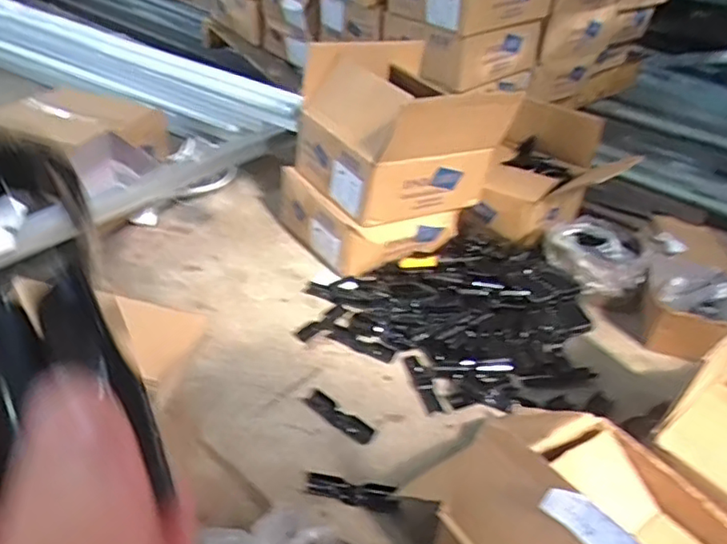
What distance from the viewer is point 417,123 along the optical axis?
1.222 metres

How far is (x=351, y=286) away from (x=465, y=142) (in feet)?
1.225

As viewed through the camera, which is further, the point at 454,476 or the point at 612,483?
the point at 612,483

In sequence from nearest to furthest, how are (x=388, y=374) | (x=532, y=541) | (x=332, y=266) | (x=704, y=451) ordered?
(x=532, y=541) → (x=704, y=451) → (x=388, y=374) → (x=332, y=266)

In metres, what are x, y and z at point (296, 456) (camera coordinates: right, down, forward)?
(-0.096, 0.264, 0.876)

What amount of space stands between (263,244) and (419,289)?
0.364 meters

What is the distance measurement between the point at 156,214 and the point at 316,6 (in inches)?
30.67

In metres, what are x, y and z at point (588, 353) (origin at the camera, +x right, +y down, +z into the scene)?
(0.399, 0.144, 1.083)

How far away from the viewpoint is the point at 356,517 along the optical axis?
2.611 ft

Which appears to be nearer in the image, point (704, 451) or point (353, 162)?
point (704, 451)

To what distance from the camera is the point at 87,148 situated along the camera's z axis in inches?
48.32

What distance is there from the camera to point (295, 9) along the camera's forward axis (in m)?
1.737

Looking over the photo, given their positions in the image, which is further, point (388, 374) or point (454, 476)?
point (388, 374)

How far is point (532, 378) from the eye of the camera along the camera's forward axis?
1.012 m

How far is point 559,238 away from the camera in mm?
1238

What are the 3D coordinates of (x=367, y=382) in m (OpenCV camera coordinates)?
(0.006, 0.182, 1.005)

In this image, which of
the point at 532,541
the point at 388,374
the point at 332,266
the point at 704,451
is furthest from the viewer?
the point at 332,266

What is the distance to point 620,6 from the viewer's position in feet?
5.496

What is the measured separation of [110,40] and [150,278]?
961mm

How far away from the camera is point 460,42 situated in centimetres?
140.6

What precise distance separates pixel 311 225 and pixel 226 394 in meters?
0.431

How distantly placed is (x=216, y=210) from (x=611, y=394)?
0.914m

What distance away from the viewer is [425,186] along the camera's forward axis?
1.180 meters
